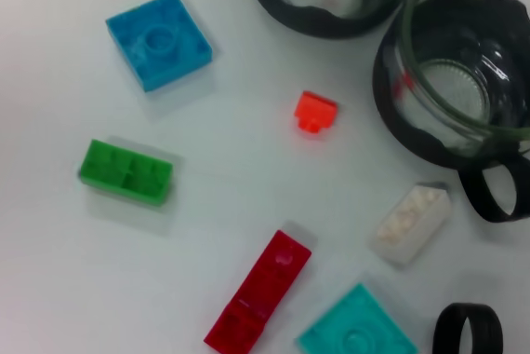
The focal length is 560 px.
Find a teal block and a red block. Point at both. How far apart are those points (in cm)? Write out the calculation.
Teal block: pixel (357, 340), depth ≈ 20.1 cm
Red block: pixel (259, 296), depth ≈ 20.3 cm
Difference in the image plane ≈ 3.8 cm
Depth difference = 20.3 − 20.1 = 0.2 cm
Distance = √(difference in the image plane² + depth difference²) = √(3.8² + 0.2²) = 3.8 cm
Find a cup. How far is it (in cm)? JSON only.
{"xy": [478, 74], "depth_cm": 24.6}
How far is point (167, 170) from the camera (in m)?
0.214
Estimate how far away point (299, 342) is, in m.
0.198
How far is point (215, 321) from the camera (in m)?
0.207
